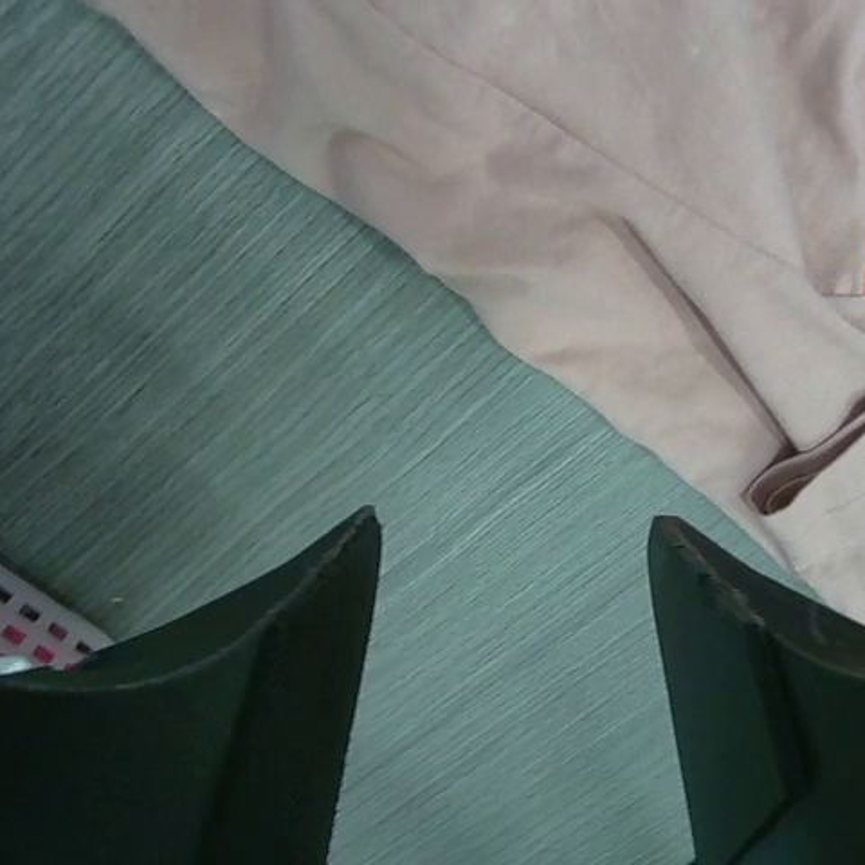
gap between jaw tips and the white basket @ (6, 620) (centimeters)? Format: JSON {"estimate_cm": 17.9}
